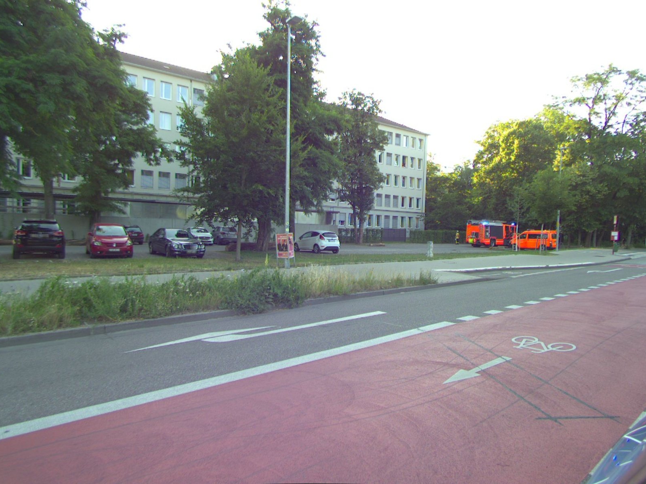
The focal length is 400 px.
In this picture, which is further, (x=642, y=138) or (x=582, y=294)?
(x=642, y=138)

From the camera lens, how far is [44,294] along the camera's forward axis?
21.5 feet

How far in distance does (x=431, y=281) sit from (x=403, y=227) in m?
41.4

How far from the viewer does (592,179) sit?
46.2m

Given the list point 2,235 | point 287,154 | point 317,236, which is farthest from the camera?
point 2,235

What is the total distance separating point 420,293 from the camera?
1068 centimetres

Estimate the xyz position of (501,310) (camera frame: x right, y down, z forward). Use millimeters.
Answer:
(3697, 1360, 8388)

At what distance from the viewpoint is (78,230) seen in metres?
31.4

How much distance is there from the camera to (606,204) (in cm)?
4812

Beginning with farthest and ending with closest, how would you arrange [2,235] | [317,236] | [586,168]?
[586,168]
[2,235]
[317,236]

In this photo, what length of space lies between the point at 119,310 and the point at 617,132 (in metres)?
57.2

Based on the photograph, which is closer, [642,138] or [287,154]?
[287,154]

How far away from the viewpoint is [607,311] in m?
8.14

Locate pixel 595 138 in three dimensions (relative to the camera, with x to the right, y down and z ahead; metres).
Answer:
(31.29, -11.40, 46.56)

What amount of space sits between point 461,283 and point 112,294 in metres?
10.4

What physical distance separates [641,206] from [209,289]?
5552 cm

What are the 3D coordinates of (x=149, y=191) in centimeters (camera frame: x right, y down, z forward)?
(-1885, -532, 4322)

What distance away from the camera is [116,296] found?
22.9 ft

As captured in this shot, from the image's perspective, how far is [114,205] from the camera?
1175 inches

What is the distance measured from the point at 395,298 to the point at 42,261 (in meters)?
13.3

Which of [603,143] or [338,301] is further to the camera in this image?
[603,143]

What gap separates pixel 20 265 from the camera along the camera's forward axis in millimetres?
12846

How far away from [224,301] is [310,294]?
212 cm
